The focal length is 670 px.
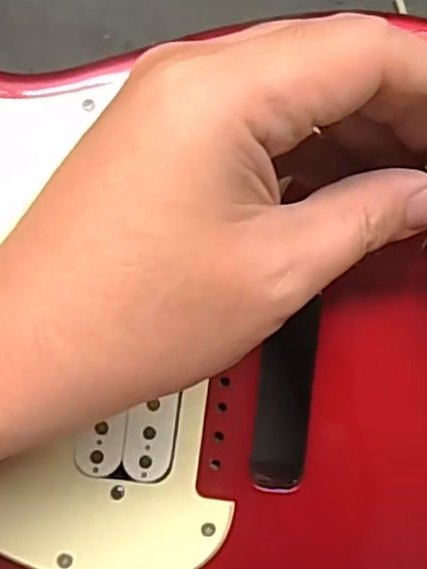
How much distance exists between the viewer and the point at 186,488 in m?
0.256

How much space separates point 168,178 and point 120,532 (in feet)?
0.510

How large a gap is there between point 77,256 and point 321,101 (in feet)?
0.232

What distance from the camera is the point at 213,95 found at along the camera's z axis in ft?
0.499

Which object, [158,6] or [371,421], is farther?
[158,6]

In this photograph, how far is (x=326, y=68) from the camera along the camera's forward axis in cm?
15.7

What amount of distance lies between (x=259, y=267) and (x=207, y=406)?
0.104m

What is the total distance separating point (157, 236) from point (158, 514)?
13.6 cm

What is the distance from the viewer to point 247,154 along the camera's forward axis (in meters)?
0.159

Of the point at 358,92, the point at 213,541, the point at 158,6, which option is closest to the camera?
the point at 358,92

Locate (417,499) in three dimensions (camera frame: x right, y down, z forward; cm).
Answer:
(8.2, 8.5, 26.6)

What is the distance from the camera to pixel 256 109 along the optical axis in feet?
0.510

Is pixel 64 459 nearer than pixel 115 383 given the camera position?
No

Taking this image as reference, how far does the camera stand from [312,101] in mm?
159

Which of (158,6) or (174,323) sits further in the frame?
(158,6)

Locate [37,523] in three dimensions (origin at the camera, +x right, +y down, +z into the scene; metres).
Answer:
(-0.064, 0.087, 0.256)

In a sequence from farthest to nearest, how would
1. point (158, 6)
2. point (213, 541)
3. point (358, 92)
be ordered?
1. point (158, 6)
2. point (213, 541)
3. point (358, 92)

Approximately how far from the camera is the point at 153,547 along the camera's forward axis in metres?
0.256

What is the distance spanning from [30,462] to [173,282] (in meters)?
0.127

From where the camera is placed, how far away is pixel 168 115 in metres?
0.154

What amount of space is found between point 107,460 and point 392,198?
0.143 m

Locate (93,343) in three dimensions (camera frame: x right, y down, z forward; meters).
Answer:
(-0.029, 0.014, 0.170)

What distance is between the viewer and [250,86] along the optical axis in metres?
0.154
